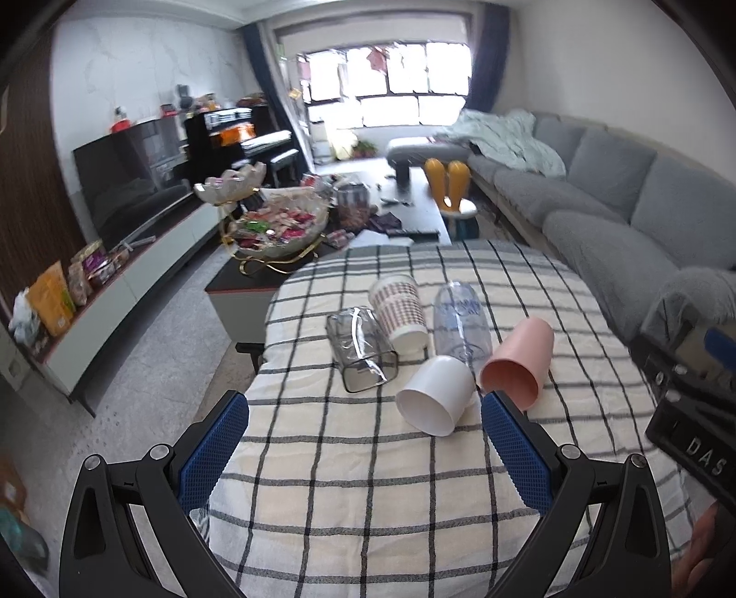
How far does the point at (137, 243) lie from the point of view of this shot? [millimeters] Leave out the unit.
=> 1288
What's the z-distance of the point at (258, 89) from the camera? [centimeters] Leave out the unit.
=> 251.3
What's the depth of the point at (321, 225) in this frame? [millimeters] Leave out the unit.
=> 721
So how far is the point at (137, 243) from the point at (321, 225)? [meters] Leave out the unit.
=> 1.417
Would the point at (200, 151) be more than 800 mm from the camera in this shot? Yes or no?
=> Yes
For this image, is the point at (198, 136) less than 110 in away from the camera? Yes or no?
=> Yes
